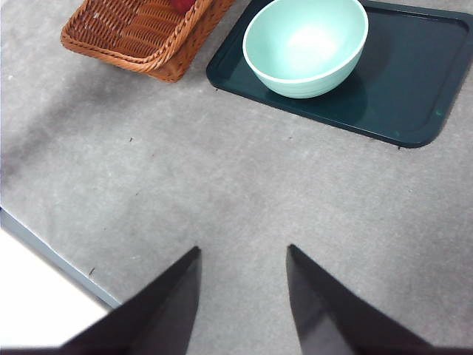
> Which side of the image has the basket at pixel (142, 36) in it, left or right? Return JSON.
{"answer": "left"}
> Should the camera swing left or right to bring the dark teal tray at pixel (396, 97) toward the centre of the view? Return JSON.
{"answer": "right"}
